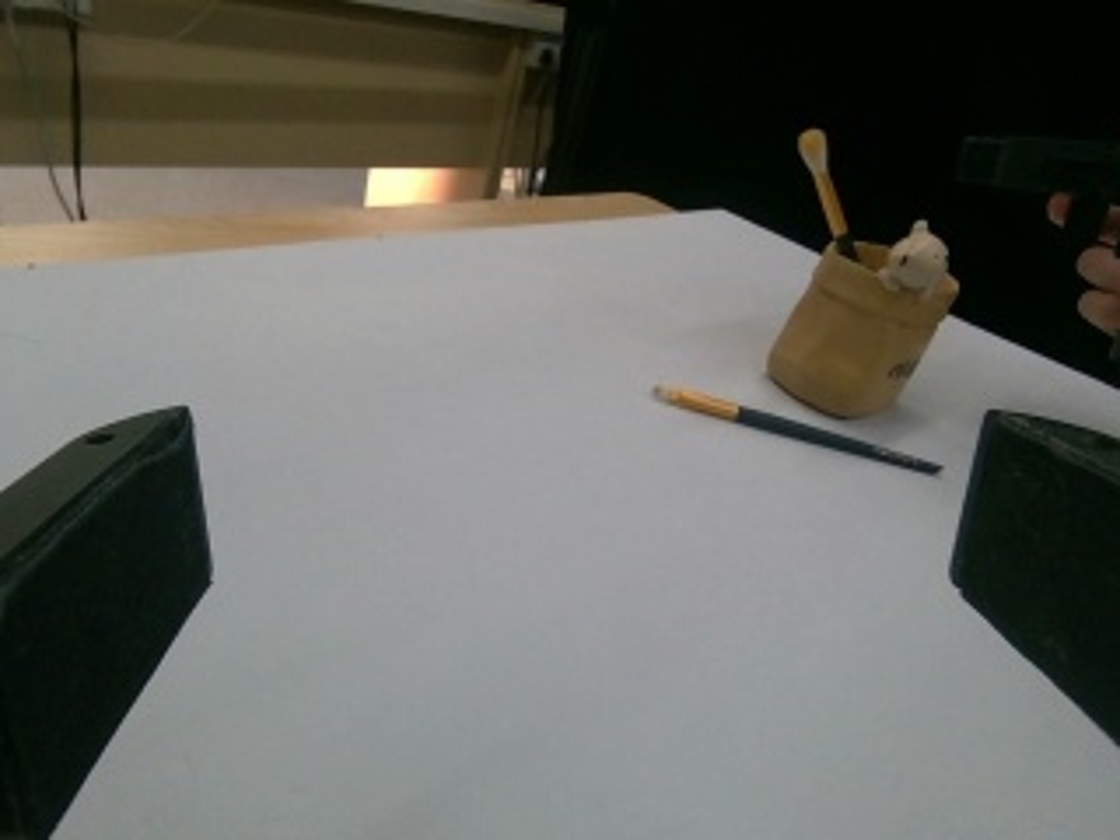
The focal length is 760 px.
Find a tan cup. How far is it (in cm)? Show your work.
Position in the image: (859, 327)
Opposite edges: (803, 298), (920, 362)
Span in pixels = √((920 - 803)² + (362 - 298)²) = 133 px
Real span ≈ 6.9 cm
Distance from the camera = focal length × real span / span in pixels = 760 × 6.9 / 133 = 39.4 cm
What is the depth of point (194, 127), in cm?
150.0
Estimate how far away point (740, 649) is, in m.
0.251
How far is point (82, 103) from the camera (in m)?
1.355
